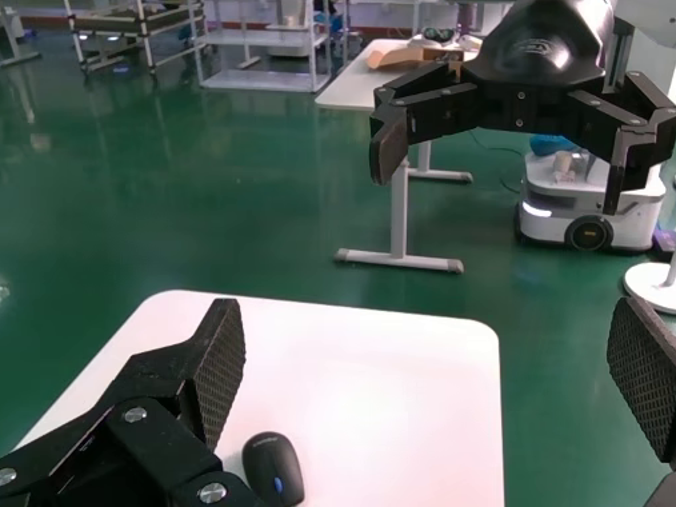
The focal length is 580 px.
### For this image, determine the depth of the surface at [364, 494].
[a] 940 mm
[b] 642 mm
[b] 642 mm

### For this image, determine the depth of the surface at [675, 424].
[a] 58 mm
[b] 116 mm
[c] 233 mm
[b] 116 mm

### For this image, determine the depth of the surface at [318, 322].
[a] 1541 mm
[b] 2626 mm
[c] 904 mm
[d] 4475 mm
[c] 904 mm

### For this image, determine the depth of the surface at [187, 463].
[a] 94 mm
[b] 63 mm
[c] 42 mm
[d] 29 mm
[a] 94 mm

### For this image, determine the depth of the surface at [424, 498].
[a] 635 mm
[b] 400 mm
[a] 635 mm

### For this image, determine the depth of the surface at [358, 355].
[a] 1536 mm
[b] 5147 mm
[c] 839 mm
[d] 2812 mm
[c] 839 mm

